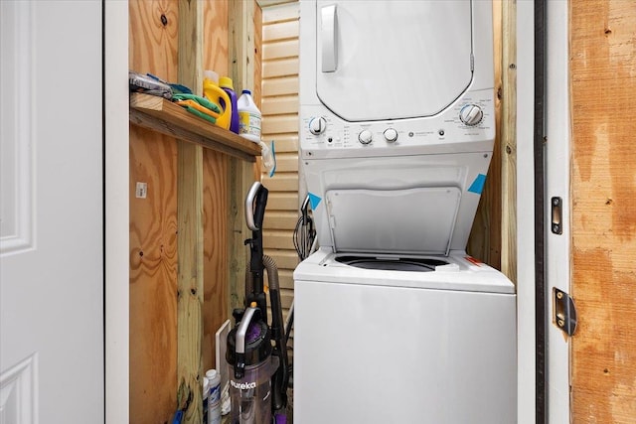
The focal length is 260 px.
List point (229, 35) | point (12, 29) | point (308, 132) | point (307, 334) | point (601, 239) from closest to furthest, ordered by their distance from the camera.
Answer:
point (601, 239) → point (12, 29) → point (307, 334) → point (308, 132) → point (229, 35)

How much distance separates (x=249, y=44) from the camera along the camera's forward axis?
5.88ft

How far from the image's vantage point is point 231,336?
1163mm

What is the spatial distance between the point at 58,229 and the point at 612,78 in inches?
43.5

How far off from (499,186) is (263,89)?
5.80 feet

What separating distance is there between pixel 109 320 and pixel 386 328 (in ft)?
2.78

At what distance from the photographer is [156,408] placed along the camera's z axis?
1.13m

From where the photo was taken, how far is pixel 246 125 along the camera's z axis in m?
1.54

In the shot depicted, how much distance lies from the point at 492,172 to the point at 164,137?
161 cm

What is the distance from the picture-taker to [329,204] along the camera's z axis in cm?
128

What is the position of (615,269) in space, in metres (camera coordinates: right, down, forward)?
(0.44, 0.09, 0.39)

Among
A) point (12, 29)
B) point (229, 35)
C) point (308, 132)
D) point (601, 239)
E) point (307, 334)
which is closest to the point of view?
point (601, 239)

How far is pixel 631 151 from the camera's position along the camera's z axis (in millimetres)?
380

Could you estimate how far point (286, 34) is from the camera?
6.73 feet

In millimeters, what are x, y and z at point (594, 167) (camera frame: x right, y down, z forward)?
(422, -68, 401)

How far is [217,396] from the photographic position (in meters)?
1.38

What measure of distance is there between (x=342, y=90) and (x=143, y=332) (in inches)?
50.7

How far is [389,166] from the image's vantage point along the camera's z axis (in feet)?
3.66

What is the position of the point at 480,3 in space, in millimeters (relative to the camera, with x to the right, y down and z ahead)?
(607, -779, 983)

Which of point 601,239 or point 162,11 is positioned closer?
point 601,239

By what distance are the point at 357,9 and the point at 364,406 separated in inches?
59.6

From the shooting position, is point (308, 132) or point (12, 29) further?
point (308, 132)
